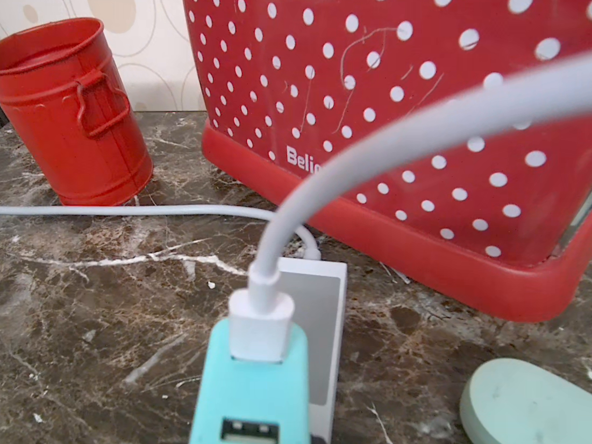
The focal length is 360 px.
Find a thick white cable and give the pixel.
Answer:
[375, 144]

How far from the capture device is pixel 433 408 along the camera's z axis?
178 mm

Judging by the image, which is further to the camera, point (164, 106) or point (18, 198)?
point (164, 106)

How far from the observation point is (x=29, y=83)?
0.23 meters

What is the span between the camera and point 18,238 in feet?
0.92

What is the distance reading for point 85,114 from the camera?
253mm

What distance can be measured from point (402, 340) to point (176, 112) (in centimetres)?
34.3

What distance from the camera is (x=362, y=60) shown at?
17.4 centimetres

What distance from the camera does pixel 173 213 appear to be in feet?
0.94

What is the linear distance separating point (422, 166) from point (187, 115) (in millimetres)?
305

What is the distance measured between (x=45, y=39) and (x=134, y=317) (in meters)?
0.23

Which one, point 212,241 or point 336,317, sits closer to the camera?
point 336,317

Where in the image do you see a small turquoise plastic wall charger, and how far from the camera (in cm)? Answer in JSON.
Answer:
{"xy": [251, 419], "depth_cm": 7.4}

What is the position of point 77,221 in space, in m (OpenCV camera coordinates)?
(-0.190, -0.001, 0.291)

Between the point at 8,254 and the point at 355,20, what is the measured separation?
29.9cm

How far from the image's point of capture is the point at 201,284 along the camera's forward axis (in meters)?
0.24

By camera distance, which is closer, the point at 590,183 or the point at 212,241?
the point at 590,183

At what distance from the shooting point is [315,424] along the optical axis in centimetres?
14.5

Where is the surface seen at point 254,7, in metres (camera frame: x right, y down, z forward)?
(-0.024, -0.106, 0.200)
